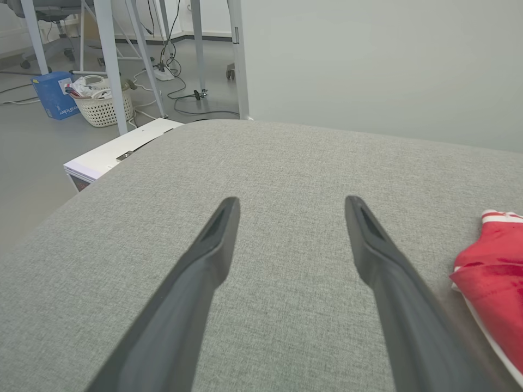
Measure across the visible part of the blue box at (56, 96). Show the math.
Actual size ≈ 20.8 cm
Endpoints: (50, 72), (63, 118)
Apparent size = √((63 − 50)² + (118 − 72)²) = 48 px
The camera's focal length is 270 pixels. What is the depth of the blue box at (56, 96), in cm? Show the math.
Depth = focal length × actual size ÷ apparent size = 270 × 20.8 ÷ 48 = 117.0 cm
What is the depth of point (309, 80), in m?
0.601
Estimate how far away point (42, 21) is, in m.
1.936
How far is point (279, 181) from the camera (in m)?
0.283
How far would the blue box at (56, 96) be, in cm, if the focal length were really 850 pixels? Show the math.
Depth = focal length × actual size ÷ apparent size = 850 × 20.8 ÷ 48 = 368.3 cm
